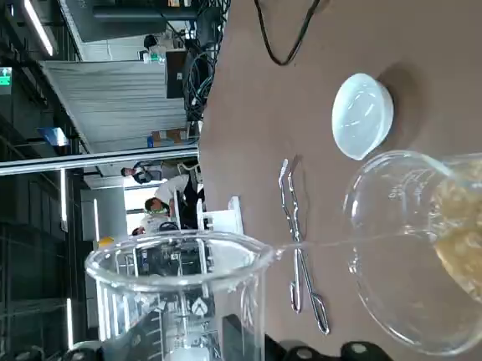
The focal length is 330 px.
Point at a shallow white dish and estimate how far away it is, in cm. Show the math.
Pixel: (363, 110)
Edges: (343, 152), (378, 81)
Apparent size = √((378 - 343)² + (152 - 81)²) = 79 px
Actual size ≈ 6.4 cm
Depth = focal length · actual size / apparent size = 330 · 6.4 / 79 = 26.7 cm
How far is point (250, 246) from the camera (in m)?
0.121
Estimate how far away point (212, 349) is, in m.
0.099
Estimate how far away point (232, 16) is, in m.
0.669
